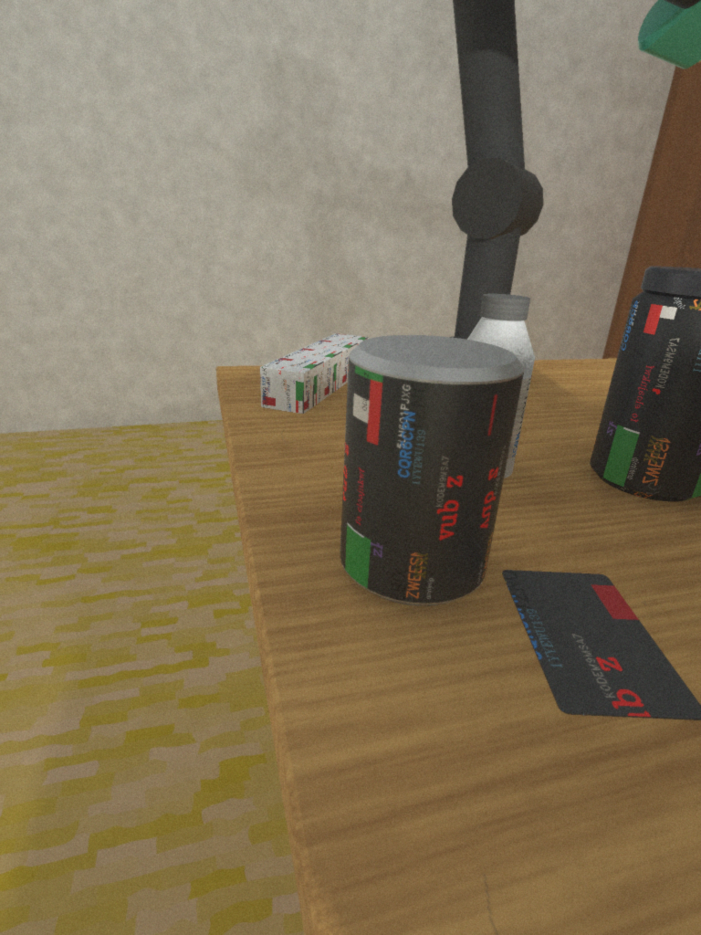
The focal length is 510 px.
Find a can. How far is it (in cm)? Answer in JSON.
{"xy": [424, 463], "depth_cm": 20.1}
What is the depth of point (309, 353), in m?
0.522
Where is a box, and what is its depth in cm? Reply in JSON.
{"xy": [307, 374], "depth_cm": 46.1}
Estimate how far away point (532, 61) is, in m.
2.662
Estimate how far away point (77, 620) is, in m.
1.412
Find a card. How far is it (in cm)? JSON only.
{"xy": [596, 648], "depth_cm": 21.4}
